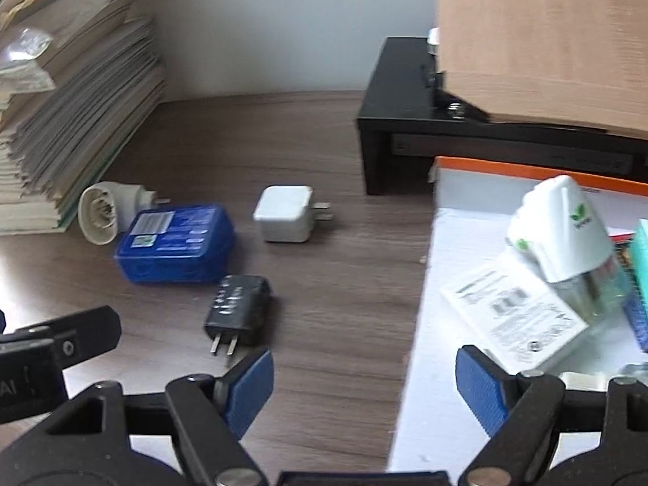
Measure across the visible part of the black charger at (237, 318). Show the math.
Actual span ≈ 5.7 cm
Edges: (229, 356), (247, 274)
Span in pixels = √((247 - 229)² + (356 - 274)²) = 84 px
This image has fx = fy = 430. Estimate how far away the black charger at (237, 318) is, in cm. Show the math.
Depth = focal length × actual span / span in pixels = 430 × 5.7 / 84 = 29.2 cm
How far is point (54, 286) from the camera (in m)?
0.325
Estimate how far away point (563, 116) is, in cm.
26.7
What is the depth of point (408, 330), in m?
0.272
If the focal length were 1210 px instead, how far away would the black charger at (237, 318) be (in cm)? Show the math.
Depth = focal length × actual span / span in pixels = 1210 × 5.7 / 84 = 82.1 cm
